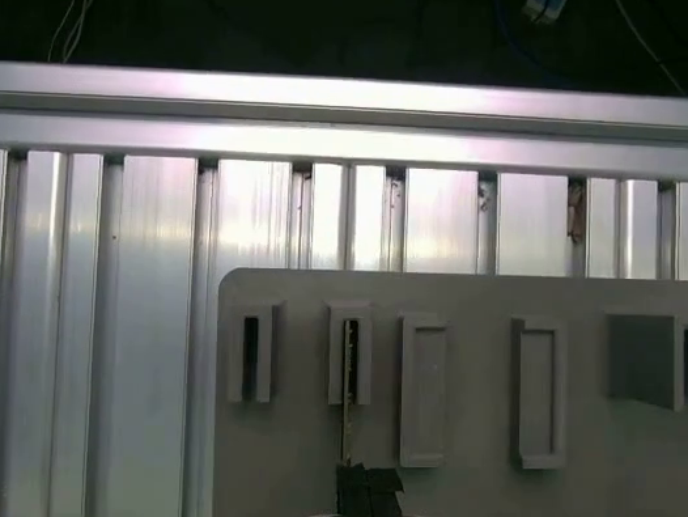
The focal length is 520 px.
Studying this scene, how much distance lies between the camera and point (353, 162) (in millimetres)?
225

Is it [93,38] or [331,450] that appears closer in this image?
[331,450]

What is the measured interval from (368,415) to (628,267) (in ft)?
0.423

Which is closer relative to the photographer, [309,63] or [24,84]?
[24,84]

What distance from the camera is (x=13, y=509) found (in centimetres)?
20.2

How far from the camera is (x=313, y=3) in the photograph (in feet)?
3.608

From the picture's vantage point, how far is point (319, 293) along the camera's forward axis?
209 millimetres

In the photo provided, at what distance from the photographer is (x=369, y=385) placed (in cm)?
18.6

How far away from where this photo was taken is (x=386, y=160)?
0.737ft

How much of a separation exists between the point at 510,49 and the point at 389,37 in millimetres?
257

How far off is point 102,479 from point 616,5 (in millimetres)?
1313

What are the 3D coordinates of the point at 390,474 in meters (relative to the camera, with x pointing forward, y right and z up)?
(0.154, 0.014, -0.066)

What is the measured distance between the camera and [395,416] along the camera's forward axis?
206 mm

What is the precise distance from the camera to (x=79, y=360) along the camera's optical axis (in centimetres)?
20.9

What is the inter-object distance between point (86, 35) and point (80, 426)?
110.0 cm

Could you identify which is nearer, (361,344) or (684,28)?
(361,344)

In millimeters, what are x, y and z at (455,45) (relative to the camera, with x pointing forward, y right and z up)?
(1109, 233, 444)
